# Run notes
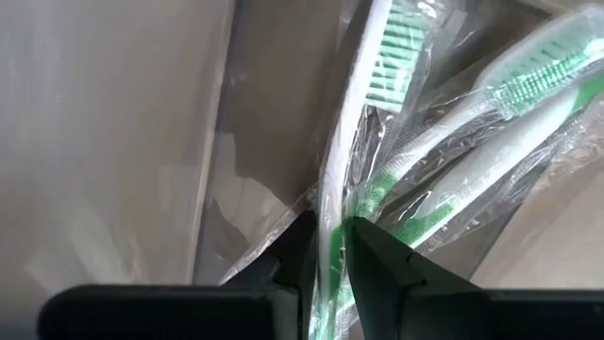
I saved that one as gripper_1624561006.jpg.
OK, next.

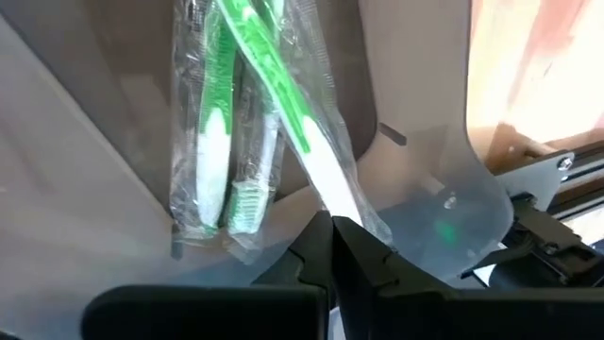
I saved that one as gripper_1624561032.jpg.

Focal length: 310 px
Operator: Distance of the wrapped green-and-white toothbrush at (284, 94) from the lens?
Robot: 124 millimetres
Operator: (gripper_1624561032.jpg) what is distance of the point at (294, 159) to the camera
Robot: 166 millimetres
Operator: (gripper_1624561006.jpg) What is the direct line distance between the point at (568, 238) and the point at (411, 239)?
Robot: 76 millimetres
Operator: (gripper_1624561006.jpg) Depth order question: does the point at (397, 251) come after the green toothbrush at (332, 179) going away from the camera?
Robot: no
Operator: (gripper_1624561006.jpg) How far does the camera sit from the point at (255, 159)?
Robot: 106 millimetres
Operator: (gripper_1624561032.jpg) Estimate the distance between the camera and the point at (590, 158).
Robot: 259 millimetres
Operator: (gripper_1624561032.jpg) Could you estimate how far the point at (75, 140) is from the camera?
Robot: 124 millimetres
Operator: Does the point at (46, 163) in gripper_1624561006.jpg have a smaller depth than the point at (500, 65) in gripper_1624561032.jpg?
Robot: yes
